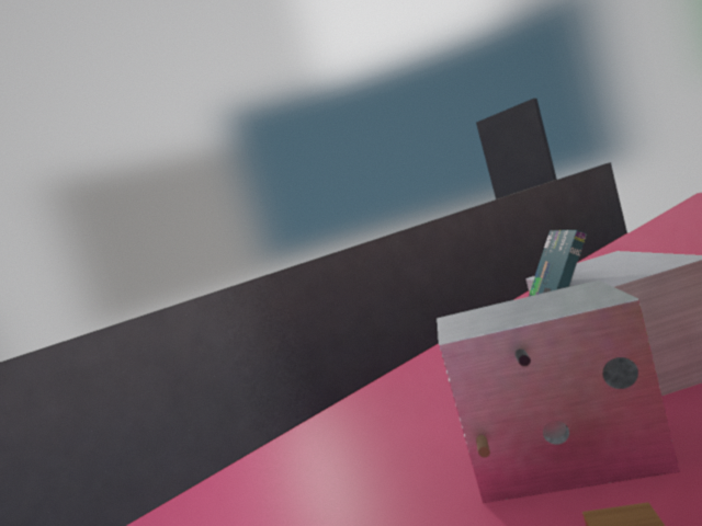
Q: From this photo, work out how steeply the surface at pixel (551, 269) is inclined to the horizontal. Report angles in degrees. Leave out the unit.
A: 56
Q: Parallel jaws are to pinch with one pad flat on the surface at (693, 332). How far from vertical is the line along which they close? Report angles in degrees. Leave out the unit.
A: 90
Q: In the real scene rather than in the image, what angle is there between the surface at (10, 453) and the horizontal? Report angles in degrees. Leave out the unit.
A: 90
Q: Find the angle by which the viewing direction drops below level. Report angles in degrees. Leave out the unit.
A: 5
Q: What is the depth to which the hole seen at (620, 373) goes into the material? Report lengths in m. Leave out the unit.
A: 0.03
